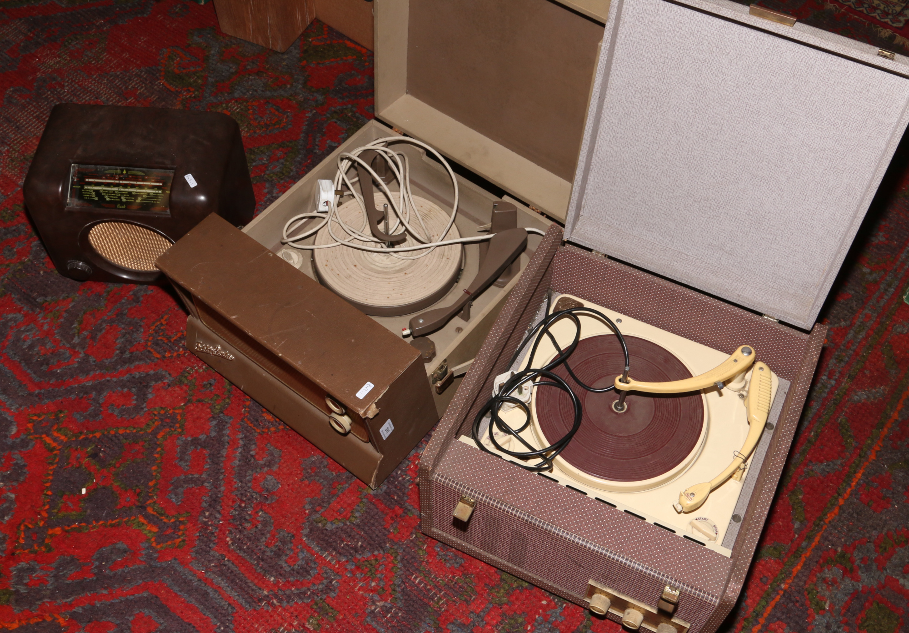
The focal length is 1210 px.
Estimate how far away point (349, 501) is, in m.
1.666
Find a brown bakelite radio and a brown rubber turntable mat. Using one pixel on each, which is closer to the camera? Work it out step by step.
Brown bakelite radio: pixel (132, 185), depth: about 167.3 cm
Brown rubber turntable mat: pixel (630, 429), depth: about 142.1 cm
Comparison: 142.1 < 167.3
Closer: brown rubber turntable mat
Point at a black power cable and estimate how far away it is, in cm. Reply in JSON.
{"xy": [547, 382], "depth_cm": 144.6}
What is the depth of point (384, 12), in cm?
164.5
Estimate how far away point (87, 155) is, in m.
1.680
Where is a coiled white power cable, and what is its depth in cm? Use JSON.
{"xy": [397, 207], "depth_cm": 170.9}
